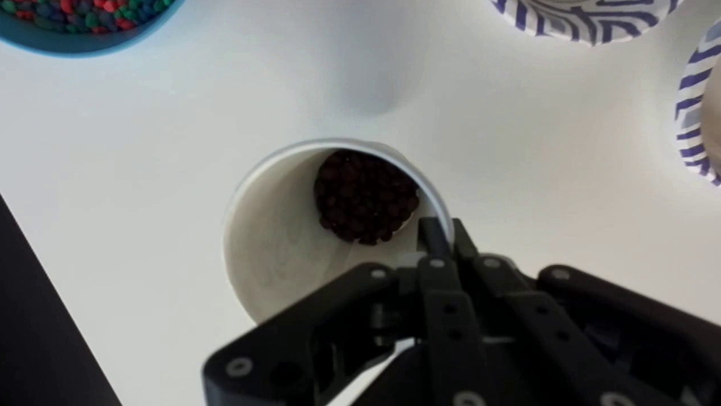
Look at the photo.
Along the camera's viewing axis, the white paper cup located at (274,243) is 19 cm out.
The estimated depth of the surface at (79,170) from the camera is 32 cm.
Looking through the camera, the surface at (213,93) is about 29 cm away.
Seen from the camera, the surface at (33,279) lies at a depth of 35 cm.
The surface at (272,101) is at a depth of 29 cm.
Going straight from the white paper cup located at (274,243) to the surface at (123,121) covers 19 cm.
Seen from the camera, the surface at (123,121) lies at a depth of 30 cm.
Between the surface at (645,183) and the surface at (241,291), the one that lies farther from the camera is the surface at (645,183).
